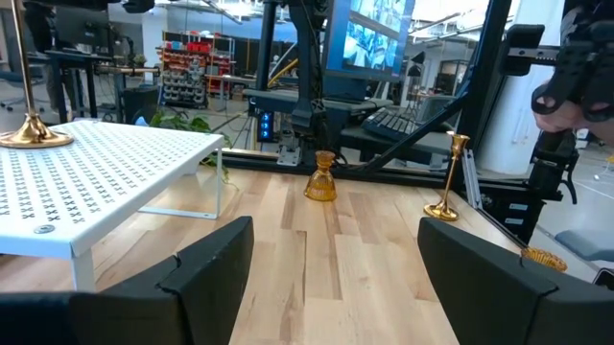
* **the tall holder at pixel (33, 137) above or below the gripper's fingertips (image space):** above
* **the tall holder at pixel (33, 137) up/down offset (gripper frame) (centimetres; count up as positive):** -2.7
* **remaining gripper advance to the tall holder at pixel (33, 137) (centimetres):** 26.3
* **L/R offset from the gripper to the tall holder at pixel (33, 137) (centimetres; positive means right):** -34.2
